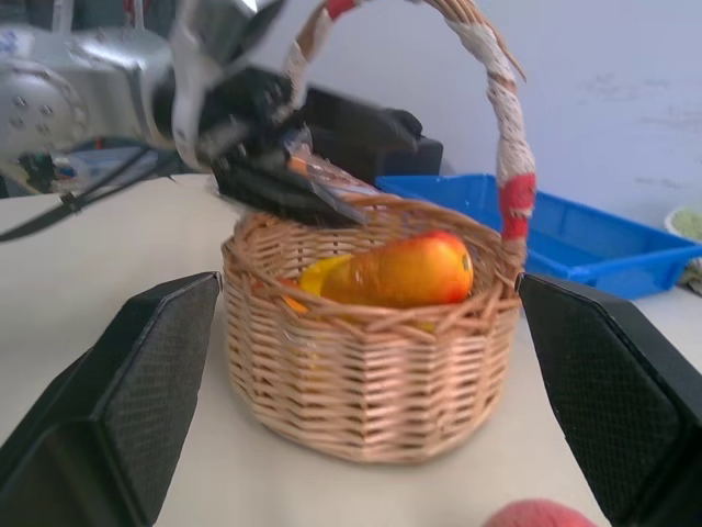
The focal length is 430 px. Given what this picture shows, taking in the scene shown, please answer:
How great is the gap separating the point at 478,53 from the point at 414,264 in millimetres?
112

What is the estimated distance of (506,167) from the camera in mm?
214

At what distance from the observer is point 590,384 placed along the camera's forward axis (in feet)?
0.236

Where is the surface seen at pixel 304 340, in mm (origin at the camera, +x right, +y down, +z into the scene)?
(-22, 41, 227)

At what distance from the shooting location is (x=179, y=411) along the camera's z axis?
0.076m

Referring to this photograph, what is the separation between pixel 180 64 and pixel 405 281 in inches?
6.31

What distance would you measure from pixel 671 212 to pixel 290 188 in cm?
61.8

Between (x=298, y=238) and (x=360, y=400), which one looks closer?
(x=360, y=400)

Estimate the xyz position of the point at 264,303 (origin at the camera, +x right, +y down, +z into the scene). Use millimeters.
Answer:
(-42, 21, 227)

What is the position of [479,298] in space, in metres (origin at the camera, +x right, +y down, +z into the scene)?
(0.068, 0.018, 0.219)

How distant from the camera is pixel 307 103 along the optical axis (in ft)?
0.773

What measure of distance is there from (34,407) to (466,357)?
192 mm

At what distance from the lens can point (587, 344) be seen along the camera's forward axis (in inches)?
2.88

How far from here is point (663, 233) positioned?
20.21 inches

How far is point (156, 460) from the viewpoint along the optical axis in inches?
2.66

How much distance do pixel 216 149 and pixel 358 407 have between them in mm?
152

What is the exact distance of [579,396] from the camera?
7.5cm

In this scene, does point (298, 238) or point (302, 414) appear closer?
point (302, 414)

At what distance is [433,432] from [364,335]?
0.220 ft

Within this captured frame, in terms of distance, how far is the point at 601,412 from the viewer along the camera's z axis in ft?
0.226

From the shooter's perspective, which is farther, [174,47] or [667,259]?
[667,259]
